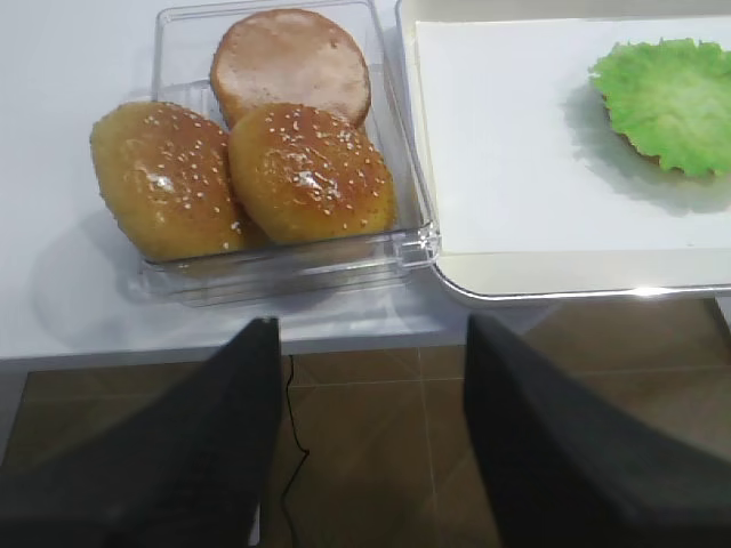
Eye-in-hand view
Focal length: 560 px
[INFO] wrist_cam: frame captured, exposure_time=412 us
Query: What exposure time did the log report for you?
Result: The log reported an exposure time of 412 us.
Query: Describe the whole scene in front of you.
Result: I see a pale table holding a clear plastic container with two seeded bun tops and a round pinkish-tan piece, beside a white tray with a frilly green leaf on it. Below the table edge is a brown tiled floor with a thin dark cable. My two dark gripper fingers show at the bottom of the view.
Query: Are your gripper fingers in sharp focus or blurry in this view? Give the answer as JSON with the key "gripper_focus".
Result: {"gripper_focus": "blurry"}
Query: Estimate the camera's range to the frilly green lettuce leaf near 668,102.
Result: Roughly 13.3 inches.
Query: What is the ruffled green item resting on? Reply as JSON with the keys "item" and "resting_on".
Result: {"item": "ruffled green leaf", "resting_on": "white board or tray"}
